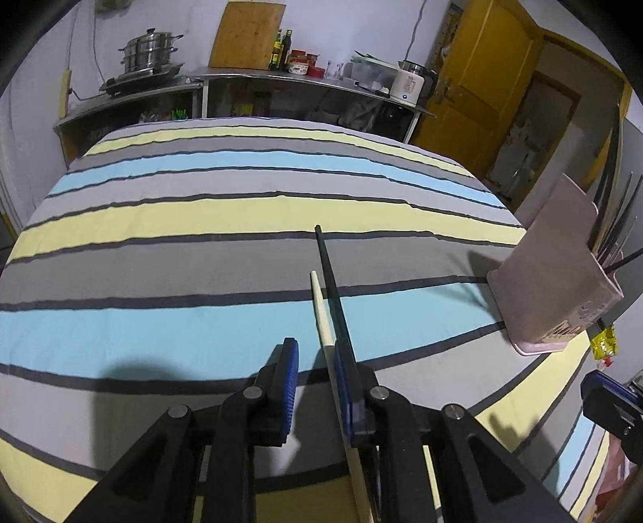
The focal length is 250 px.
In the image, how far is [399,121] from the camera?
1.173 metres

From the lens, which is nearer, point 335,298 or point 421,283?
point 335,298

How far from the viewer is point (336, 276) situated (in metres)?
0.165

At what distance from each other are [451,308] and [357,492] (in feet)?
0.476

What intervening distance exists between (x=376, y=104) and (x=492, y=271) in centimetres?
140.4

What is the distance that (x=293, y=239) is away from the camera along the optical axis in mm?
177

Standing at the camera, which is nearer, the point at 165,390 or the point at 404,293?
the point at 165,390

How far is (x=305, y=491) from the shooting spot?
0.275 feet

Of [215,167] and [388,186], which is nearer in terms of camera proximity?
[215,167]

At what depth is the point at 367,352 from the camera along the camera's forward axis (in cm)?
13.6

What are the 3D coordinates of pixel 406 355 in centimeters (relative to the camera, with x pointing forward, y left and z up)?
(14.0, -5.3, -4.5)

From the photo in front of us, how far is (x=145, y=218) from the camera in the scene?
0.158 m

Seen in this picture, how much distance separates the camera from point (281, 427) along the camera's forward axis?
6.9cm

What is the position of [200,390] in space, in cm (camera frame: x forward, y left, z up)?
(10.3, 5.8, -5.3)

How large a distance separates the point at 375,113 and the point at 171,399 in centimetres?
159.3

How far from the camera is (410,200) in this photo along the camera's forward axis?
26.0cm

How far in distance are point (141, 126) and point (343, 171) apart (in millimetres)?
360
